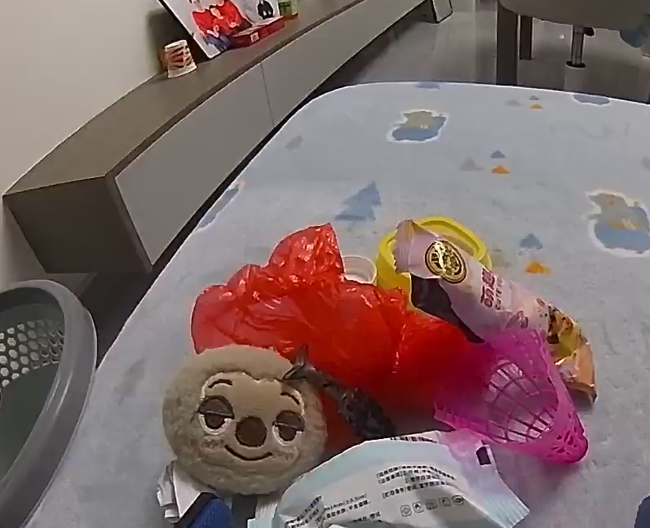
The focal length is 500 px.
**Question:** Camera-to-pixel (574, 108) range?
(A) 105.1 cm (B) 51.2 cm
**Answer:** B

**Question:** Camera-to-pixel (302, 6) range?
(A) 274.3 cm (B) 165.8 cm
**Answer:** B

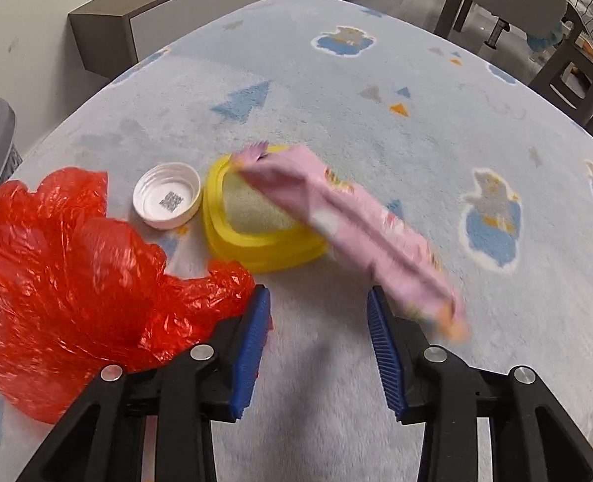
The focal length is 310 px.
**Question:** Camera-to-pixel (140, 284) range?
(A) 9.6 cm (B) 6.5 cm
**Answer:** A

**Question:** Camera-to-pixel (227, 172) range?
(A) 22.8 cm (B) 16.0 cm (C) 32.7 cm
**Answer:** B

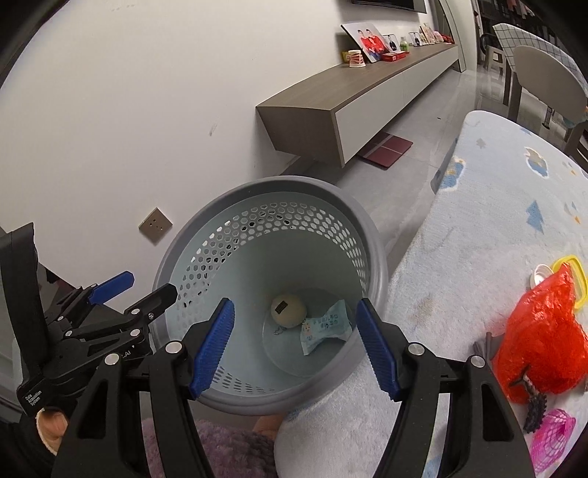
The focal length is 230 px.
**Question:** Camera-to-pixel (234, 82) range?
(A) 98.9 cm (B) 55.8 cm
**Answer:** B

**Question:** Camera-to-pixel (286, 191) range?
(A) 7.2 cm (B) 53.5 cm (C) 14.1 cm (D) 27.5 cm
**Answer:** D

